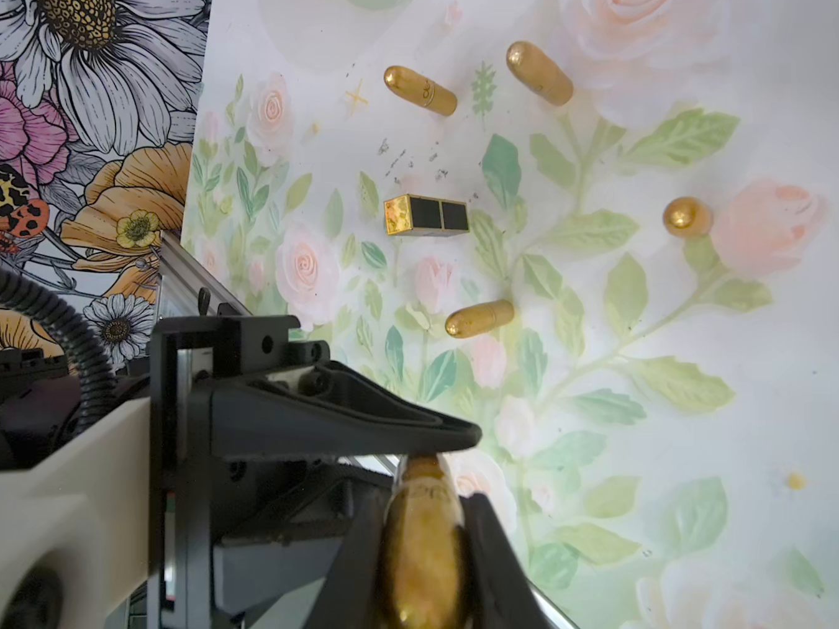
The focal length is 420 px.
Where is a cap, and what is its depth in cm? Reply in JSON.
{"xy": [423, 562], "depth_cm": 7.3}
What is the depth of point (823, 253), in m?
0.214
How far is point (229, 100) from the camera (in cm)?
54.0
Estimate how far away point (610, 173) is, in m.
0.273
